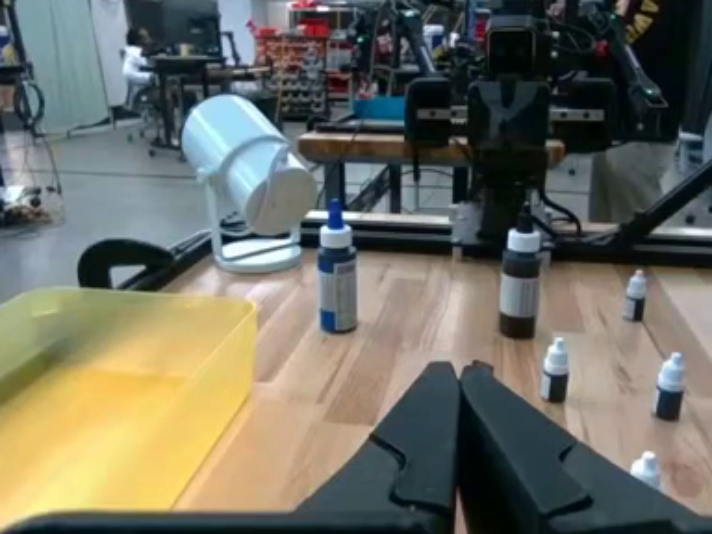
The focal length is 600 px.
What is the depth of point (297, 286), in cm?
66.9
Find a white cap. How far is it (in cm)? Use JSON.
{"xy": [670, 384], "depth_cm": 43.0}
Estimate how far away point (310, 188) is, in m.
0.70
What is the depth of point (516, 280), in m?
0.53
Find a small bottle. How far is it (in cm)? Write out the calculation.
Pixel: (336, 254)
Edges: (334, 201), (340, 332)
Apparent size = sqrt((340 - 334)^2 + (332 - 201)^2) = 131 px
Physical size ≈ 12.0 cm
Distance from the camera = focal length * physical size / apparent size = 600 * 12.0 / 131 = 55.0 cm
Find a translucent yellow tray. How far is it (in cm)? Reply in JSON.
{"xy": [60, 408], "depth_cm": 43.0}
